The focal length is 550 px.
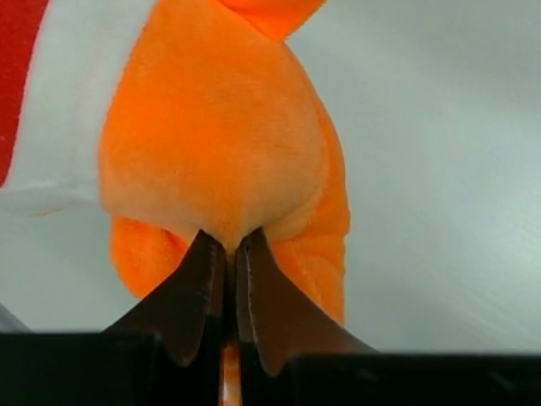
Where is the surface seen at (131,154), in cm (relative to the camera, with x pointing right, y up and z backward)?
(-3.3, 1.2, -12.9)

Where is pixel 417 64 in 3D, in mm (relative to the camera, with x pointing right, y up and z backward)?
(119, 113, -448)

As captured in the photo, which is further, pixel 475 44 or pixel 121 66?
pixel 475 44

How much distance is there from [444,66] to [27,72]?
0.38 metres

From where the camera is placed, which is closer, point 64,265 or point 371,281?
point 371,281

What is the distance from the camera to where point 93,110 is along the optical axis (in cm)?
12.7

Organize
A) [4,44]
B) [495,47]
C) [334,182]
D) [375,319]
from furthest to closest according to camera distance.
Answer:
[375,319], [495,47], [334,182], [4,44]

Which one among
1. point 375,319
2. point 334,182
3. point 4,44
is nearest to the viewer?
point 4,44

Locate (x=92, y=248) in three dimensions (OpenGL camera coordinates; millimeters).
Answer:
(-185, -47, -562)

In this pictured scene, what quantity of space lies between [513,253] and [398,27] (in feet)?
0.65

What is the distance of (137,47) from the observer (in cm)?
12.5

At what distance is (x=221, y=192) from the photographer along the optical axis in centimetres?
12.8

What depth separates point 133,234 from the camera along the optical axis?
153 millimetres

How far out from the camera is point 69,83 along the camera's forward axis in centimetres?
12.6

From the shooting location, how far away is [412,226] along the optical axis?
0.45m

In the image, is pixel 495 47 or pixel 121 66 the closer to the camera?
pixel 121 66

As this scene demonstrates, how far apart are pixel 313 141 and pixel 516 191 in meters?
0.34

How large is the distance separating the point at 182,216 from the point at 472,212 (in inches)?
13.93

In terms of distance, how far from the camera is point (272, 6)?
0.426ft

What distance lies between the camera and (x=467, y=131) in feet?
1.44

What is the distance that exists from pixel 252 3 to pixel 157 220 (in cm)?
5.9

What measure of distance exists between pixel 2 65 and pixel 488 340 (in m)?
0.41

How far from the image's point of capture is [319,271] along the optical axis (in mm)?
152
